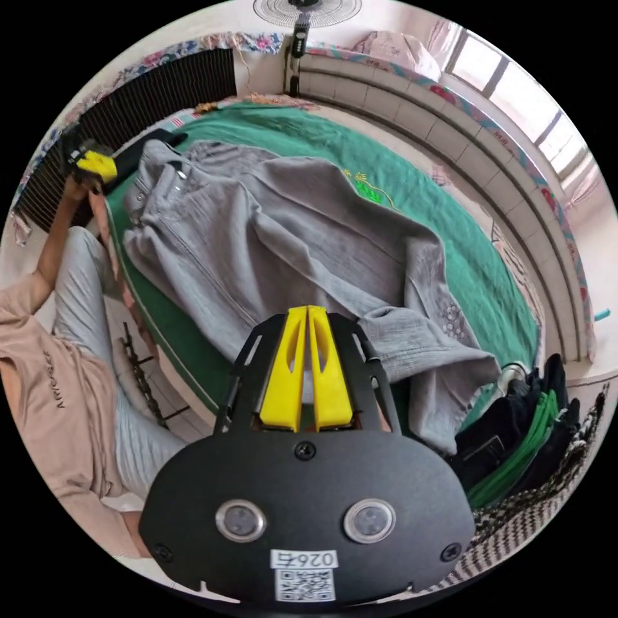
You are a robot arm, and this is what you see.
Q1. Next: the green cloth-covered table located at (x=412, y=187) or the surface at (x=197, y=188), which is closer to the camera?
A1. the surface at (x=197, y=188)

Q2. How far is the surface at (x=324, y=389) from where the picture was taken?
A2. around 6.9 centimetres

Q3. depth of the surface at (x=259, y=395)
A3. around 6.7 centimetres

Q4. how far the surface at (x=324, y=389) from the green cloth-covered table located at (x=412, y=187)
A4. around 53.2 centimetres

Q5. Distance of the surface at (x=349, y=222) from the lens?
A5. around 30.1 centimetres

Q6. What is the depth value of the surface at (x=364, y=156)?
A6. around 36.6 centimetres

